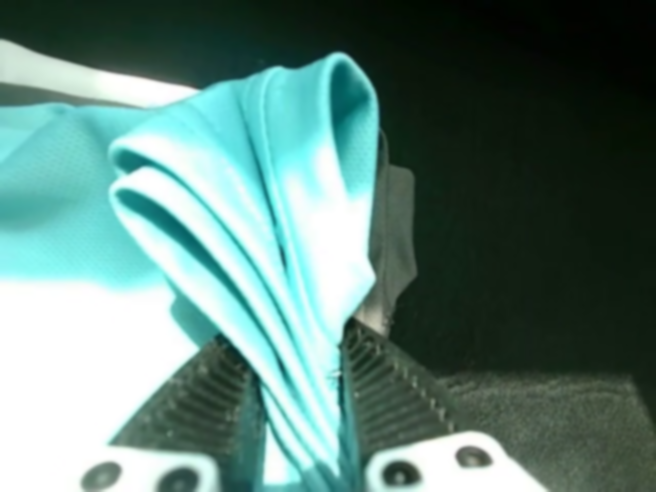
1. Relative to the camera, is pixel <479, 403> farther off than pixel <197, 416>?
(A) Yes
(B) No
(A) Yes
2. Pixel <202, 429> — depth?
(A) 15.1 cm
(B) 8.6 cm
(B) 8.6 cm
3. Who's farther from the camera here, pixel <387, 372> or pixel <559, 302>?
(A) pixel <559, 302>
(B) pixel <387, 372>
(A) pixel <559, 302>
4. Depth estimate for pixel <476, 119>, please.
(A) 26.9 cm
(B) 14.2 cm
(A) 26.9 cm
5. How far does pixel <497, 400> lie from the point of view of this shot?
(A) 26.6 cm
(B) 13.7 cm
(A) 26.6 cm
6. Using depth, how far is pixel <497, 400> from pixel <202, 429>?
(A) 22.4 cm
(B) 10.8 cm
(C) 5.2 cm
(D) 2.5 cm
(A) 22.4 cm
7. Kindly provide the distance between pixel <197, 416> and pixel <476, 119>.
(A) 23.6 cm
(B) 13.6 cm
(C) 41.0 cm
(A) 23.6 cm
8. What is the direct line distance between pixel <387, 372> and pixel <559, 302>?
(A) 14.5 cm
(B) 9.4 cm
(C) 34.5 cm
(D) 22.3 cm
(D) 22.3 cm
